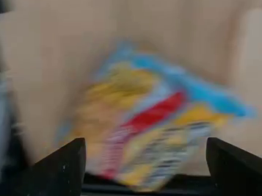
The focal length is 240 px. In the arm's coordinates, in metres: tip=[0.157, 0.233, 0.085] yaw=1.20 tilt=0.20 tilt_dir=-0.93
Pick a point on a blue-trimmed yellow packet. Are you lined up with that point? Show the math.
Blue-trimmed yellow packet: pixel (150, 126)
Where the gripper would land: (151, 88)
Error right in the image ≈ 0.002 m
Error up in the image ≈ -0.032 m
Image right, in the arm's axes = (cos(yaw), sin(yaw)) = (cos(1.20), sin(1.20)) = (0.362, 0.932)
Image up, in the arm's axes = (-sin(yaw), cos(yaw)) = (-0.932, 0.362)
Move = error right × image right + error up × image up = 0.002 × (0.362, 0.932) + (-0.032) × (-0.932, 0.362) = (0.031, -0.010) m
Goal = tip + move = (0.157, 0.233) + (0.031, -0.010) = (0.188, 0.223) m
Distance to move = √(0.031² + (-0.010)²) = 0.033 m
Lined up (within 0.02 m)? 0.033 ≥ 0.02, so no
